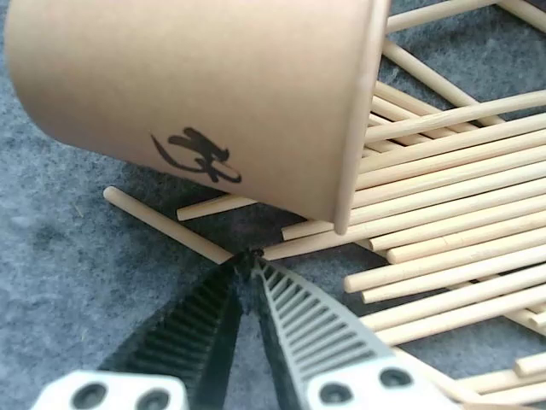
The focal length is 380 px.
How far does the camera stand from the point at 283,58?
7.0 cm

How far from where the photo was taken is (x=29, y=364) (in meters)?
0.131

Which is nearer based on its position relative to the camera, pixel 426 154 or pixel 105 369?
pixel 105 369

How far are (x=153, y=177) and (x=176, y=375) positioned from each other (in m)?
0.080

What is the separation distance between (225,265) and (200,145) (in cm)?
4.7

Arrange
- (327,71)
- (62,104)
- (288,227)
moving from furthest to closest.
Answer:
(288,227)
(62,104)
(327,71)

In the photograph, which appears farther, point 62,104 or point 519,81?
point 519,81

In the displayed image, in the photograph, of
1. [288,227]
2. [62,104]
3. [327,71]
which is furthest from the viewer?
[288,227]

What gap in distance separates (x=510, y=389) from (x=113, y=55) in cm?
15.5

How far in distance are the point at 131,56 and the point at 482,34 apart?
136 millimetres

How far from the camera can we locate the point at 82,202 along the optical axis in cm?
14.0

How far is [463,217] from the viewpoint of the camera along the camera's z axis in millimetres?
133

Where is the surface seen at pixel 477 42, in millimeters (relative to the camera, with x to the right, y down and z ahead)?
(79, -63, 150)

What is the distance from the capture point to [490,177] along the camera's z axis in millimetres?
136

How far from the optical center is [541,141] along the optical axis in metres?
0.139

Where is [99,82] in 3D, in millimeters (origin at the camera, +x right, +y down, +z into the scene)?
(-38, -27, 85)

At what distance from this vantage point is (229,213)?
140 millimetres

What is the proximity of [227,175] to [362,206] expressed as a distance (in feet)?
0.200

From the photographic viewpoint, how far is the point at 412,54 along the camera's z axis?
14.9cm

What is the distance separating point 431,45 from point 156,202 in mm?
120

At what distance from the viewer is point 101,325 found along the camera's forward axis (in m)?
0.134

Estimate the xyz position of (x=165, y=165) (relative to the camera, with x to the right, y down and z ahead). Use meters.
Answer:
(-0.027, -0.010, 0.095)

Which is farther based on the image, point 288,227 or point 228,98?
point 288,227
